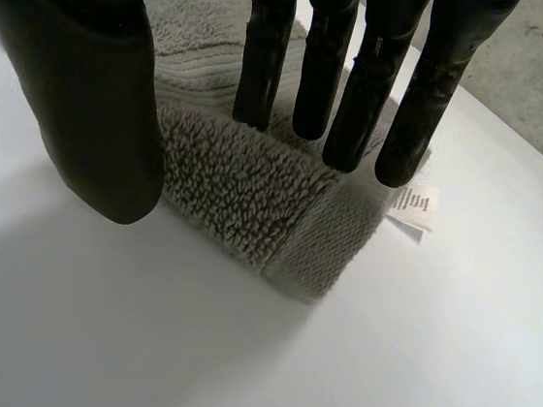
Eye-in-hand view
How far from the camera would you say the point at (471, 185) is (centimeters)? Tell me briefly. 27.5 centimetres, roughly.
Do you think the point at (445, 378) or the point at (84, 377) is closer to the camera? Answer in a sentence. The point at (84, 377) is nearer.
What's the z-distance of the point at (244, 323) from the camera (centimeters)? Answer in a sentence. I'd estimate 10.7 centimetres.
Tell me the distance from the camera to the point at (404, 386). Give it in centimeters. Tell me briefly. Depth: 12.4 centimetres.
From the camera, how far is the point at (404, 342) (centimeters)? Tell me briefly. Estimated at 13.5 centimetres.
